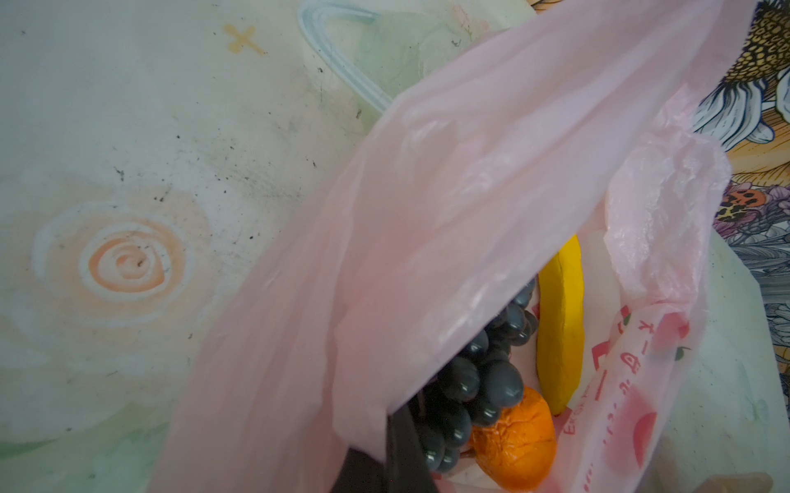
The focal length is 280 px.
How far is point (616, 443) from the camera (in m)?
0.15
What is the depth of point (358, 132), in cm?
19.4
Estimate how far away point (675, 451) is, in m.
0.29
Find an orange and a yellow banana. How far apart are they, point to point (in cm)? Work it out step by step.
Orange: at (517, 440), depth ≈ 13.8 cm
Yellow banana: at (562, 333), depth ≈ 20.9 cm
Offset across the image ≈ 7.3 cm
Depth offset = 20.9 - 13.8 = 7.1 cm
Total distance = sqrt(offset across the image^2 + depth offset^2) = sqrt(7.3^2 + 7.1^2) = 10.2 cm
